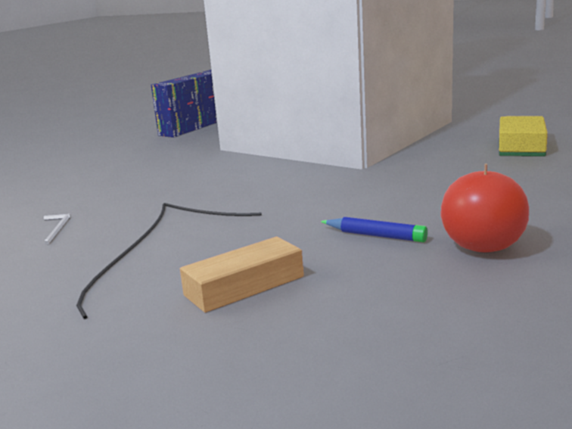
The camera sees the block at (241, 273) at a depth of 60cm.
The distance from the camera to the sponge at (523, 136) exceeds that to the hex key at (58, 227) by 14cm.
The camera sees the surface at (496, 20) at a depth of 263cm.
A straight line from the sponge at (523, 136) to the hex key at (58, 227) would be 63cm long.
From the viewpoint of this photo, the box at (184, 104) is 121cm away.
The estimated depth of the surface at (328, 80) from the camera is 93cm.
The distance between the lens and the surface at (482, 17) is 275cm.
